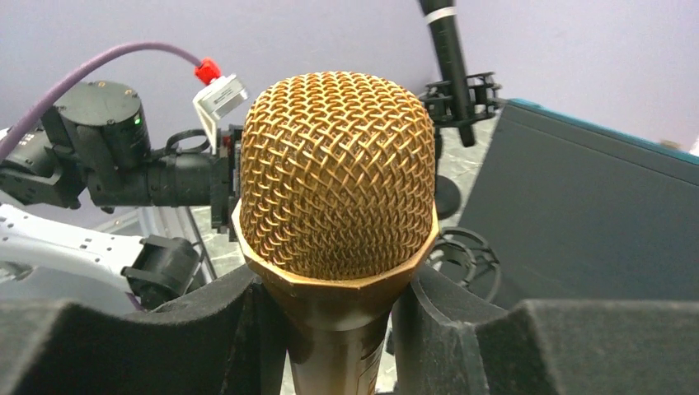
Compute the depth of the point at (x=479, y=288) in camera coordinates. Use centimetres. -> Roughly 33.8 centimetres
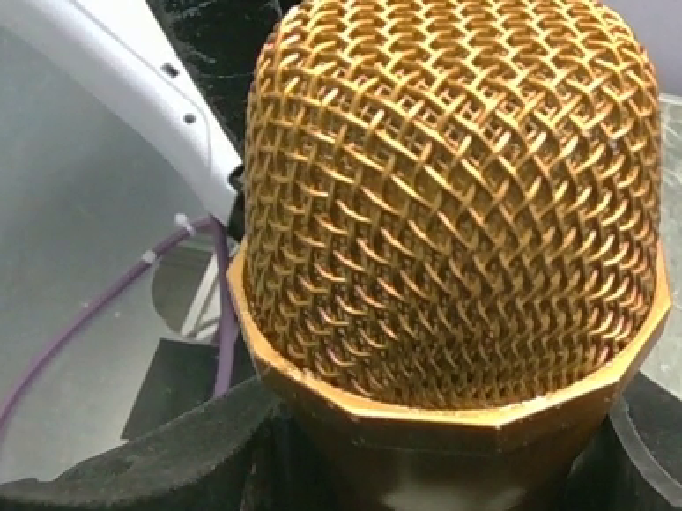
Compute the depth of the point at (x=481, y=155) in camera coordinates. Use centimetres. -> Roughly 6.5 centimetres
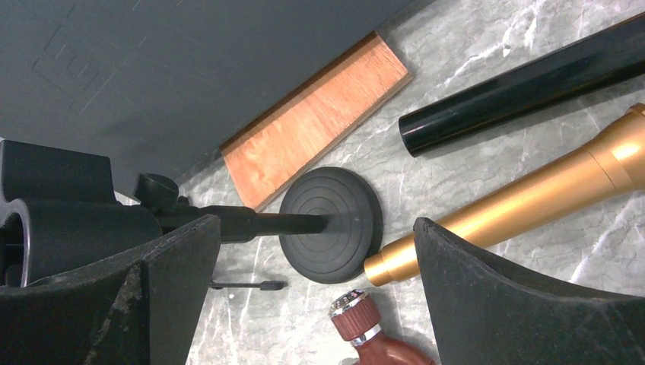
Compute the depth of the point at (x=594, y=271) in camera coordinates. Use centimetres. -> Roughly 21.2 centimetres
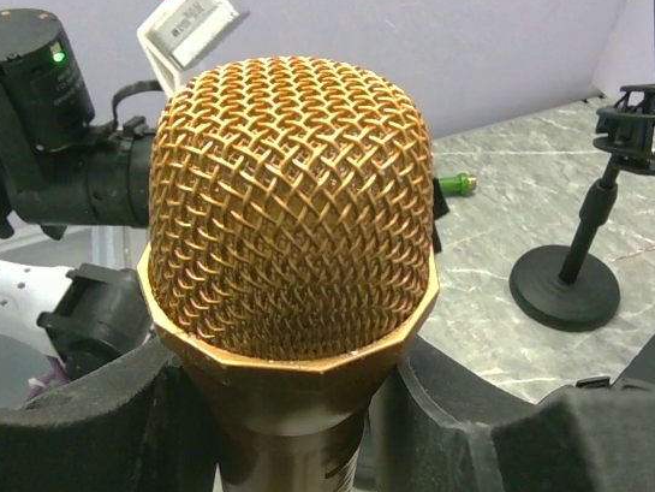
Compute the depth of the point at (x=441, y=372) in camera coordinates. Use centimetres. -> Roughly 8.9 centimetres
